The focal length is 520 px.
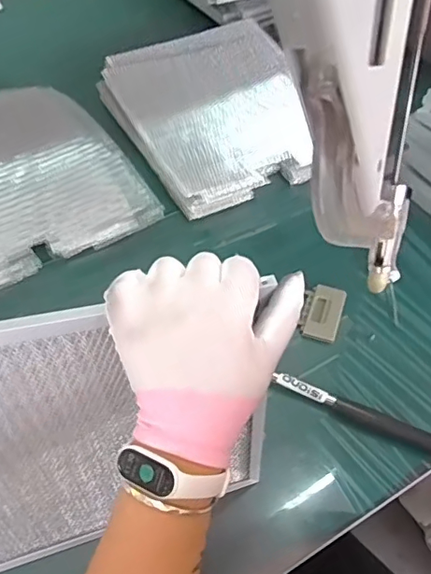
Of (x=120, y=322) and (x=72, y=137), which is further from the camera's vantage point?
(x=72, y=137)

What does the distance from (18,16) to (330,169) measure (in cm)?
116.9

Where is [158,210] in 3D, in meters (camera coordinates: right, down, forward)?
(-0.073, -0.089, 0.731)

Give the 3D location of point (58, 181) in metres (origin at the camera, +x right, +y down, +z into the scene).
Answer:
(-0.204, -0.125, 0.742)

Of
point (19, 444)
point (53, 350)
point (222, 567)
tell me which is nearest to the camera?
point (53, 350)

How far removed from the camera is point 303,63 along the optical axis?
171 mm

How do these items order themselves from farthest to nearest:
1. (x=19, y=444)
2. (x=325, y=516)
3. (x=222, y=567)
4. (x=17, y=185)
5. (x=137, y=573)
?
(x=222, y=567)
(x=325, y=516)
(x=17, y=185)
(x=19, y=444)
(x=137, y=573)

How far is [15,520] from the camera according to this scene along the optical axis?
0.43m

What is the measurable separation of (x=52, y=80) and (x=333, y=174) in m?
1.17

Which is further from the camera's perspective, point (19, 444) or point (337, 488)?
point (337, 488)

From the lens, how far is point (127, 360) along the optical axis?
1.046 ft

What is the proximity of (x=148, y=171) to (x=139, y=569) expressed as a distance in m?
0.69

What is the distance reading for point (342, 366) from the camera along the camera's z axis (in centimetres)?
108.1

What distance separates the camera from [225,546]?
0.95 m

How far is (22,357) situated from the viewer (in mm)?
337

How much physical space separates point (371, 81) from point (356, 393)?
1.00 meters

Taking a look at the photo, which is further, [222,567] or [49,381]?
[222,567]

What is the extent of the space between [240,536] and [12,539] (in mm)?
625

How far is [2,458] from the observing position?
384mm

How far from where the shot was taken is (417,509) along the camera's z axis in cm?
114.9

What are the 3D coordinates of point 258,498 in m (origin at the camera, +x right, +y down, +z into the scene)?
(0.087, 0.431, 0.977)

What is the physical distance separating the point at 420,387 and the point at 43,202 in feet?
2.32

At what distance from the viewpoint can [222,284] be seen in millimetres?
316
